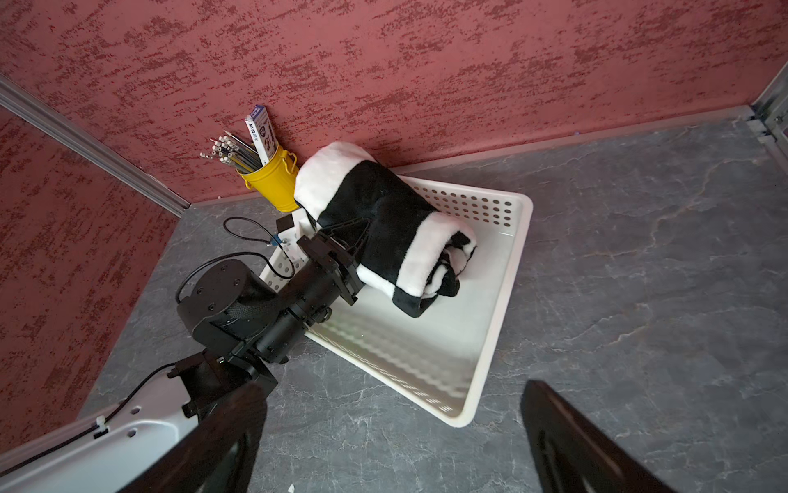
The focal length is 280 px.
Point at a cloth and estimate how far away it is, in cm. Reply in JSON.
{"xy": [417, 252], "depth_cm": 31.4}
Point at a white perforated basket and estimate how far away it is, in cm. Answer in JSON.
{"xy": [428, 355], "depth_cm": 37.3}
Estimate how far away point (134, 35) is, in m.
0.418
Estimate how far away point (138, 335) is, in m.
0.588
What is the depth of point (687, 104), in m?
0.410
